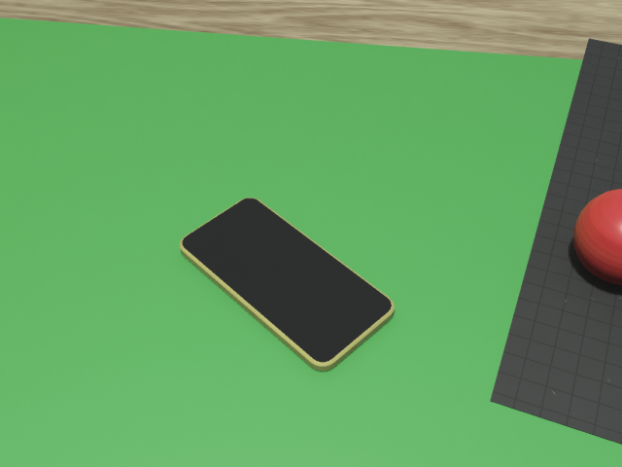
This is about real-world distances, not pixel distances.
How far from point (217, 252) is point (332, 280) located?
0.274 feet

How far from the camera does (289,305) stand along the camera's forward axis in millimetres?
490

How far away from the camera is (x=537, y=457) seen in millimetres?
425

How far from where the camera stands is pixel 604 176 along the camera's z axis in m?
0.584

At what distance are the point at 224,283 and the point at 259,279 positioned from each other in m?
0.024

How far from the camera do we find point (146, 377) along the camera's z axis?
0.464 meters

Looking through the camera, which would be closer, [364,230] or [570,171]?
[364,230]

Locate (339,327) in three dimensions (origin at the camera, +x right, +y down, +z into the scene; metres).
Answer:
(0.018, 0.059, 0.478)

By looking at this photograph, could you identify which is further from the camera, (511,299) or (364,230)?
(364,230)

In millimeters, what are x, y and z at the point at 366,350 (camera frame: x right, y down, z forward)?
(35, 74, 476)

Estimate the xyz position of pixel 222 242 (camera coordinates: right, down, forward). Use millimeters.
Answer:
(-62, 6, 529)

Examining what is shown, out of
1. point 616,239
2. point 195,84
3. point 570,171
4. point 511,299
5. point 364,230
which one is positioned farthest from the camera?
point 195,84

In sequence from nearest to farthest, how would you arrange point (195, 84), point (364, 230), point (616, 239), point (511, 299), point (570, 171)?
1. point (616, 239)
2. point (511, 299)
3. point (364, 230)
4. point (570, 171)
5. point (195, 84)

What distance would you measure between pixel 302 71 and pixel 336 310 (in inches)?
10.98

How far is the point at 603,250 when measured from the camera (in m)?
0.478

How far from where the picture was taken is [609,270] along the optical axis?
48.3 cm

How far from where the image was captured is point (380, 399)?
452mm

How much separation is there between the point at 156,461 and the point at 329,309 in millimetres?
141

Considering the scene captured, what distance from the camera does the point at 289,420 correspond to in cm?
44.3

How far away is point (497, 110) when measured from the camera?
2.108 feet

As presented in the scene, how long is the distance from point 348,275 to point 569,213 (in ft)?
0.582

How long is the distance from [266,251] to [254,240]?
0.014m

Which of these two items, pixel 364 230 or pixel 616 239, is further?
pixel 364 230
